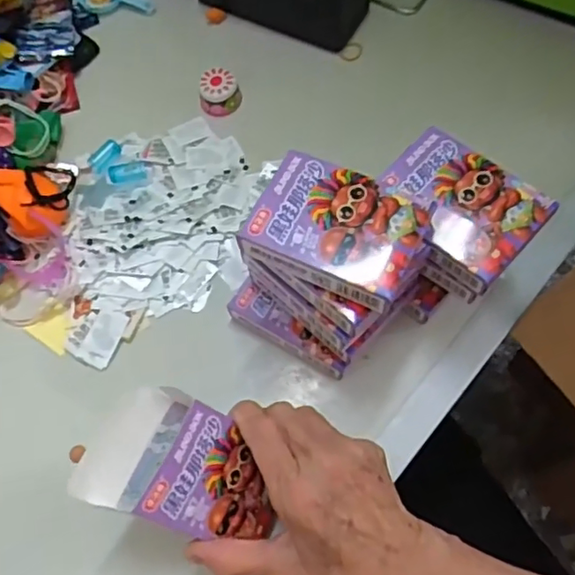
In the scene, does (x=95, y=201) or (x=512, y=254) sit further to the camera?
(x=95, y=201)

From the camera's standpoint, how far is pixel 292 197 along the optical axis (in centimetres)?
33.4

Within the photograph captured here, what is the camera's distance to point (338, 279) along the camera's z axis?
0.315 metres

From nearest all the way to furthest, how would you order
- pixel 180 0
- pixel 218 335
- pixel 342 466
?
pixel 342 466 < pixel 218 335 < pixel 180 0

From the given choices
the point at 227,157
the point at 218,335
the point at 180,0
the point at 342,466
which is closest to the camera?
the point at 342,466

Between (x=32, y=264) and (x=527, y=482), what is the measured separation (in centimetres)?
84.1

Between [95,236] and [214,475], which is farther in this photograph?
[95,236]

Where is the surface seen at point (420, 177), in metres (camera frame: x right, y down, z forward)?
(0.079, -0.066, 0.357)

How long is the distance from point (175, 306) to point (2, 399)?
0.136 meters

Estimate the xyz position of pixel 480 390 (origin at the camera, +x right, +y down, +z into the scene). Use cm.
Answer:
(32.2, 17.1, 99.6)

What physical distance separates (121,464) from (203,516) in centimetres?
5.4

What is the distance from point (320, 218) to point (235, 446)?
0.451ft

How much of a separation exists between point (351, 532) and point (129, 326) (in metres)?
0.216

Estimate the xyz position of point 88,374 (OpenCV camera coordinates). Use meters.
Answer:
(-0.140, 0.061, 0.421)

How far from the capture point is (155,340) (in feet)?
1.414

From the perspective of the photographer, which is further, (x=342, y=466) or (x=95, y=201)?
(x=95, y=201)

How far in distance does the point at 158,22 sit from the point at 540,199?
15.60 inches

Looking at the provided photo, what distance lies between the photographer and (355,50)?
0.515m

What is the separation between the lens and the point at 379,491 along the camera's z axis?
31.9cm

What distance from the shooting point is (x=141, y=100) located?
58.1 centimetres

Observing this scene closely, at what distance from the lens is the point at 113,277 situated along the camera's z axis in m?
0.441

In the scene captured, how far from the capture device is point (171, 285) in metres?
0.441

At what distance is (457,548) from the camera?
12.67 inches
